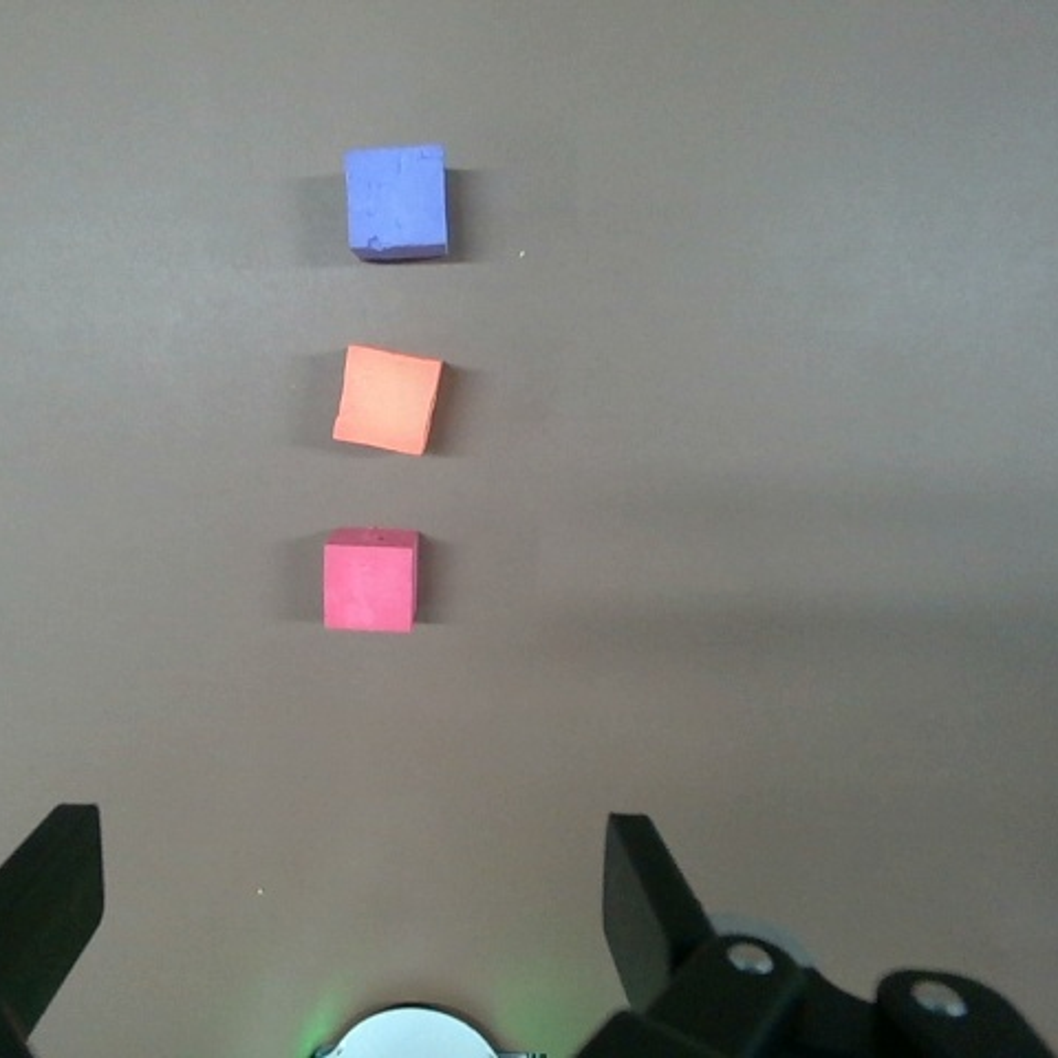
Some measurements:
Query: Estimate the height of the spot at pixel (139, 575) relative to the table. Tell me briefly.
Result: Its height is 0.0 inches.
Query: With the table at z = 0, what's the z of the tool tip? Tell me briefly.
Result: I'd estimate 18.3 inches.
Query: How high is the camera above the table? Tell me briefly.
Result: It's 24.2 inches up.
